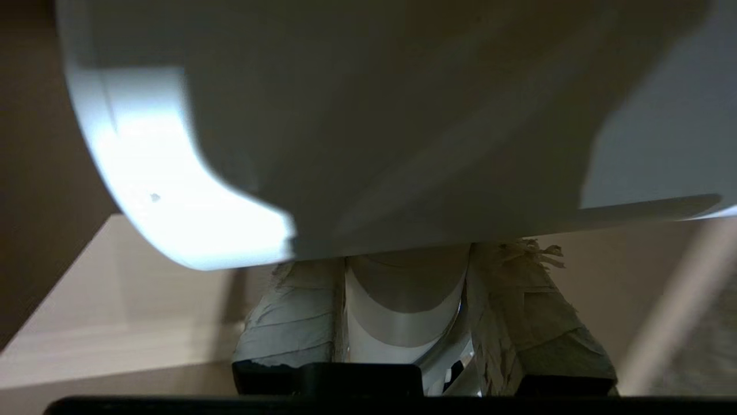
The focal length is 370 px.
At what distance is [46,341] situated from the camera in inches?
10.16

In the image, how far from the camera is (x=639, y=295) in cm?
30.0

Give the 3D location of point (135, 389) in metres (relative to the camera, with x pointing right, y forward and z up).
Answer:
(-0.180, 0.281, -0.138)

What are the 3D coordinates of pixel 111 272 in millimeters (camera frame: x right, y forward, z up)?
(-169, 240, -41)

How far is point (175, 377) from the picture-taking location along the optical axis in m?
0.286

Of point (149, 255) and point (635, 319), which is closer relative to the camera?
point (149, 255)

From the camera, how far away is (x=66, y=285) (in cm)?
23.9

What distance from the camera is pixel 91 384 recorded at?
10.98 inches

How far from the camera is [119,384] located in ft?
0.921

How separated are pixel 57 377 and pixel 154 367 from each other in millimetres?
67

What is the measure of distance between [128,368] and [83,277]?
92mm

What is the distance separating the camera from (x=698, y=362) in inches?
10.22

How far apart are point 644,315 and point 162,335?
1.244ft

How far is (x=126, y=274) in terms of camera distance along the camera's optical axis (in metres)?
0.243

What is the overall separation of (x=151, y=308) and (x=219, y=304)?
0.149 feet

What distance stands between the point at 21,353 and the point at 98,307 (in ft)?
0.231

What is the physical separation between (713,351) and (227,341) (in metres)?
0.348

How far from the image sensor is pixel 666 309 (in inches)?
11.00

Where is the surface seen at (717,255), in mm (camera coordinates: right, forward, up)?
(227, 239, -29)
